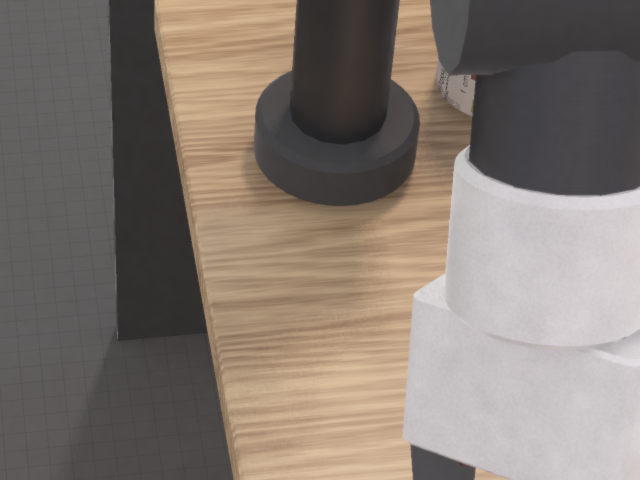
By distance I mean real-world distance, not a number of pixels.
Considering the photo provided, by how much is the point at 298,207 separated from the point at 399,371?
0.139m

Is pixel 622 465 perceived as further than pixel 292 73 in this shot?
No

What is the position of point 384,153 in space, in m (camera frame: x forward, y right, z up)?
(1.110, 0.038, 0.051)

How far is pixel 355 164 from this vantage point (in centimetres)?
110.3

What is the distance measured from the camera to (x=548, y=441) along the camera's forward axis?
607 millimetres

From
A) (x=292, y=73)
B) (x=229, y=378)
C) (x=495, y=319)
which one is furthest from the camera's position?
(x=292, y=73)

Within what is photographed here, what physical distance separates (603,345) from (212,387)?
1289 mm

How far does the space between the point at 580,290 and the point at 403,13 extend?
70.7 centimetres

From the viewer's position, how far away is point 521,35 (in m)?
0.541

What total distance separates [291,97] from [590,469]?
21.93 inches

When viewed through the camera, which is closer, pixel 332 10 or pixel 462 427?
pixel 462 427

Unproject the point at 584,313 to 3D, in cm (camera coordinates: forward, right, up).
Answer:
(57.8, 8.2, -2.3)

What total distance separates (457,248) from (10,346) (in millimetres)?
1338

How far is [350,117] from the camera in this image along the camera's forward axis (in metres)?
1.100

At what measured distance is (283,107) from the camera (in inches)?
44.65

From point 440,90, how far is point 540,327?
0.629m

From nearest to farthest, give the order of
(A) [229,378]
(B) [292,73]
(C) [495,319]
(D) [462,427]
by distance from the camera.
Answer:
(C) [495,319], (D) [462,427], (A) [229,378], (B) [292,73]

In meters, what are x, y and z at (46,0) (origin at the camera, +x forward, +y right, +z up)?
(2.271, -0.333, 0.291)

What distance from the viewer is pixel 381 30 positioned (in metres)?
1.062

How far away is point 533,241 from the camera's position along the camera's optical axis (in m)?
0.570

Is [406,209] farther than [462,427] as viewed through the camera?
Yes

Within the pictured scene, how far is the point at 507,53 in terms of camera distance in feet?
1.796

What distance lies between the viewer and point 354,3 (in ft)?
3.406
